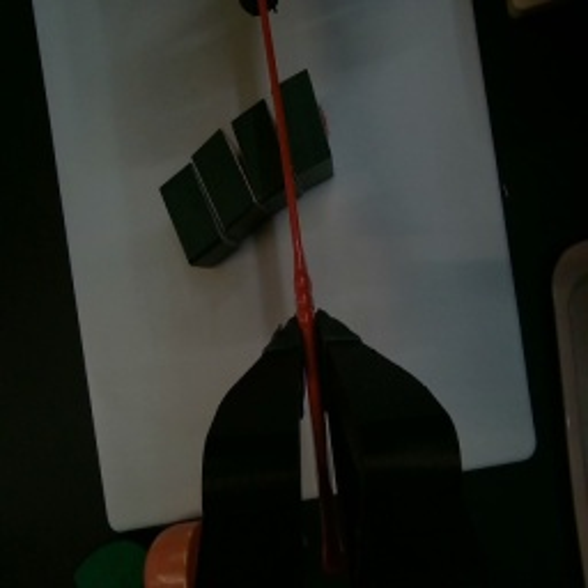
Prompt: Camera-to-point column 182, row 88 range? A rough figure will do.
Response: 0.22 meters or so.

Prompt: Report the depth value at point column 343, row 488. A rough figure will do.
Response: The depth is 0.11 meters.

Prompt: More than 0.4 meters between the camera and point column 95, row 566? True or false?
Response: False.

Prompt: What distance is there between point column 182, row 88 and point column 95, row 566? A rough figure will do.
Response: Just about 0.24 meters.

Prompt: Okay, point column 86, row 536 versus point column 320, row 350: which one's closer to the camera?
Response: Point column 320, row 350, by the look of it.

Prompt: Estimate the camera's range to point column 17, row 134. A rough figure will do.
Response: Point column 17, row 134 sits about 0.24 meters away.

